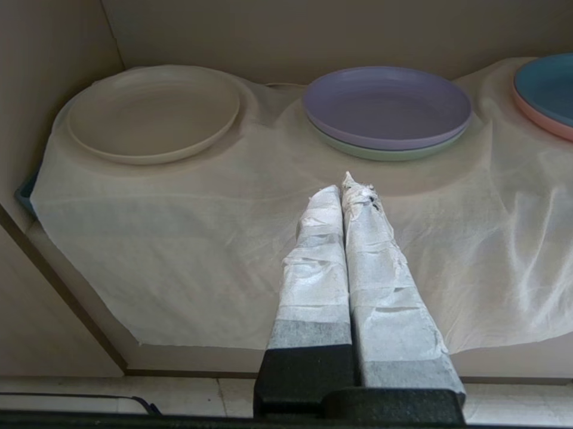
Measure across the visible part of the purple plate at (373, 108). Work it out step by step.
True size ≈ 18.7 cm
Opposite edges: (304, 108), (471, 108)
Size in pixels = 471 - 304 = 167 px
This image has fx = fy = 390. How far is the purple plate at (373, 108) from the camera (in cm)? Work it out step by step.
Distance = focal length × true size / size in pixels = 390 × 18.7 / 167 = 43.7 cm
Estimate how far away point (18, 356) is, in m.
0.612
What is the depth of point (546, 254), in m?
0.414
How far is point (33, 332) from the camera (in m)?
0.552
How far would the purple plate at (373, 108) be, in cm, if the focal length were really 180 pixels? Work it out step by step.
Distance = focal length × true size / size in pixels = 180 × 18.7 / 167 = 20.2 cm
